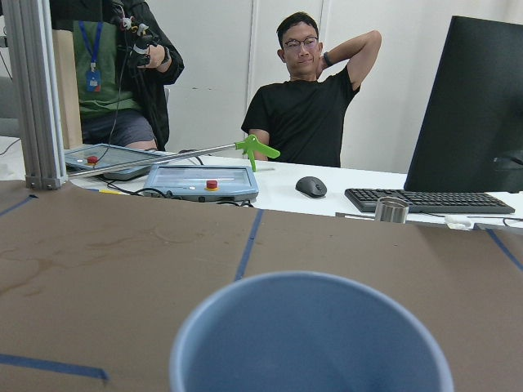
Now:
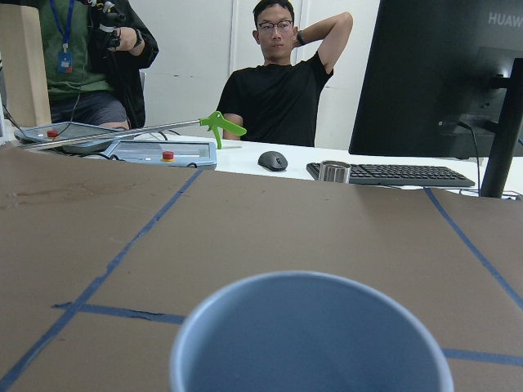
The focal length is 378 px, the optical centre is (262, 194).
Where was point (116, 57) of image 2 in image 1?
[143, 74]
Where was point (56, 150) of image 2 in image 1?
[97, 177]
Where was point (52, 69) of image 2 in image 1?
[81, 88]
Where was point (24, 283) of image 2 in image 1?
[143, 361]
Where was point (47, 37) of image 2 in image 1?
[77, 58]
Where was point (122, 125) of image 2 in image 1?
[152, 145]
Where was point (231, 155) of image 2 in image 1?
[267, 179]
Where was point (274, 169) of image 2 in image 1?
[313, 195]
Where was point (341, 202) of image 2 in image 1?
[410, 247]
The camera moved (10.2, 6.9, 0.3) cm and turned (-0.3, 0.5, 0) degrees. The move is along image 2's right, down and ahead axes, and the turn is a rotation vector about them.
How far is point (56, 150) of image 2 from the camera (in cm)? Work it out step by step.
In image 1: (97, 177)
Lens distortion: small
Without the rotation = (97, 177) rotated by (0.3, -0.5, 0) degrees = (93, 175)
Shift in x = 93 - 56 = 37 px
Pixels from centre = 93 - 262 = -169 px
Depth = (focal length * move right - pixels from centre * move ahead) / shift = (378 * 10.2 - (-169) * 0.3) / 37 = (3855.6 - (-50.7)) / 37 = 3906.3 / 37 = 105.6 cm
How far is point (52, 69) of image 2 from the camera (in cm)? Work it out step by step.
In image 1: (81, 88)
Lens distortion: small
Without the rotation = (81, 88) rotated by (0.3, -0.5, 0) degrees = (77, 85)
Shift in x = 77 - 52 = 25 px
Pixels from centre = 77 - 262 = -185 px
Depth = (focal length * move right - pixels from centre * move ahead) / shift = (378 * 10.2 - (-185) * 0.3) / 25 = (3855.6 - (-55.5)) / 25 = 3911.1 / 25 = 156.4 cm
